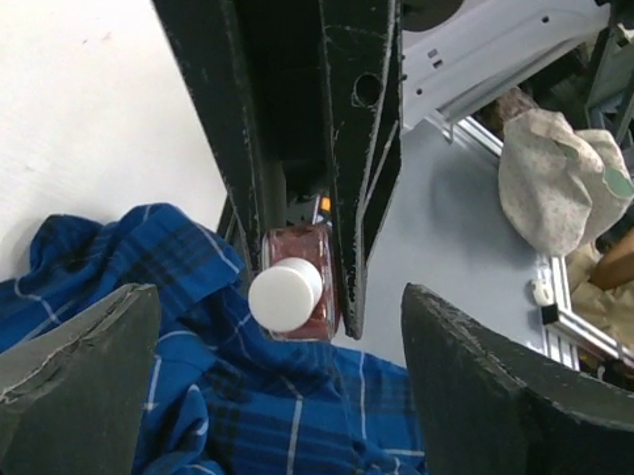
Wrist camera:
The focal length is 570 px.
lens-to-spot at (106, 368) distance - 10.6 cm
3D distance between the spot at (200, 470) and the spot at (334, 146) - 22.3 cm
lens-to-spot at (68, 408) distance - 8.7 cm
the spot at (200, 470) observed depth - 31.5 cm
